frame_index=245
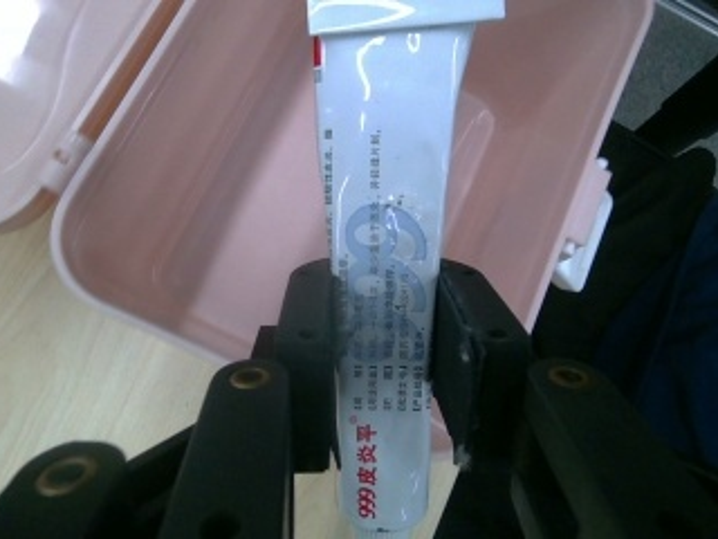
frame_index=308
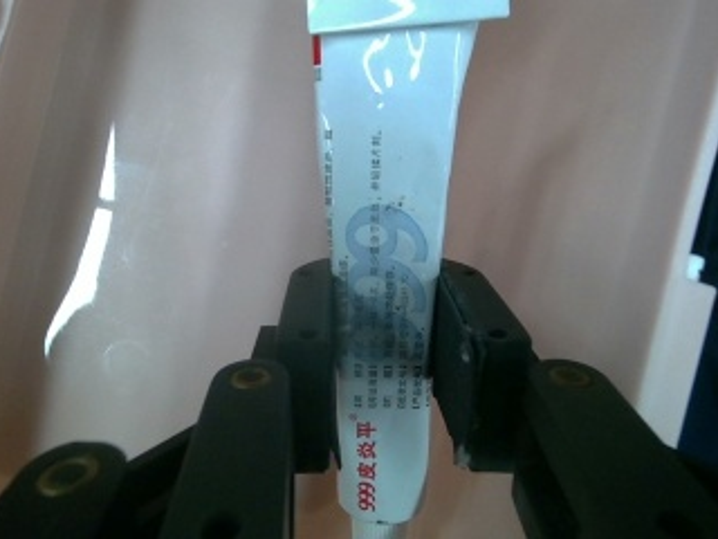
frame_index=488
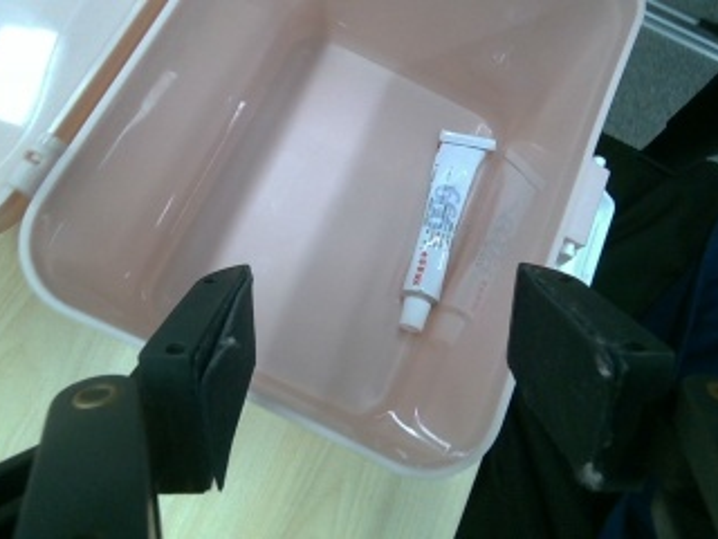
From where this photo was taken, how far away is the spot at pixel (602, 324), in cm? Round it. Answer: In camera coordinates, the spot at pixel (602, 324) has a depth of 8cm.
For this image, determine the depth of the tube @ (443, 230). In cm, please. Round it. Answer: The depth at the tube @ (443, 230) is 28cm.
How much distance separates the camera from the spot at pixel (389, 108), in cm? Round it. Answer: The camera sees the spot at pixel (389, 108) at a depth of 31cm.
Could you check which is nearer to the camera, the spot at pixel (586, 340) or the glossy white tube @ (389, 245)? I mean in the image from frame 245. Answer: Of the spot at pixel (586, 340) and the glossy white tube @ (389, 245), the camera is closer to the glossy white tube @ (389, 245).
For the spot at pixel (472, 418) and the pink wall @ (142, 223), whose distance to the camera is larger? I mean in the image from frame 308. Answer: Comparing the pink wall @ (142, 223) and the spot at pixel (472, 418), the more distant object is the pink wall @ (142, 223).
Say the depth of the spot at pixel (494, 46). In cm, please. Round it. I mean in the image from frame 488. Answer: Measured from the camera, the spot at pixel (494, 46) is 26cm away.
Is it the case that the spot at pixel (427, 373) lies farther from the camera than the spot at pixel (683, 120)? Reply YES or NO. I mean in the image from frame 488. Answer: NO
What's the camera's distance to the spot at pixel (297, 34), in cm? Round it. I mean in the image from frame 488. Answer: Seen from the camera, the spot at pixel (297, 34) lies at a depth of 30cm.
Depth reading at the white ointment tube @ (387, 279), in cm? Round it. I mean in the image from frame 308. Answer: The white ointment tube @ (387, 279) has a depth from the camera of 10cm.
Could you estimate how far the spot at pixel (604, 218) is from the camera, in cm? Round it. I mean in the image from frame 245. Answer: Along the camera's viewing axis, the spot at pixel (604, 218) is 21cm out.
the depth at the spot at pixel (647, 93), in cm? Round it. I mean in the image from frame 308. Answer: Seen from the camera, the spot at pixel (647, 93) lies at a depth of 10cm.
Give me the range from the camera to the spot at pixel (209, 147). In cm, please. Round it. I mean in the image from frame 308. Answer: From where the picture was taken, the spot at pixel (209, 147) is about 18cm away.
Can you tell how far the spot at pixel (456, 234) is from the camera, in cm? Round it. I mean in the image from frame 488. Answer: The z-distance from the camera to the spot at pixel (456, 234) is 29cm.
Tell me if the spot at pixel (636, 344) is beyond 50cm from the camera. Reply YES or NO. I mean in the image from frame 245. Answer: NO
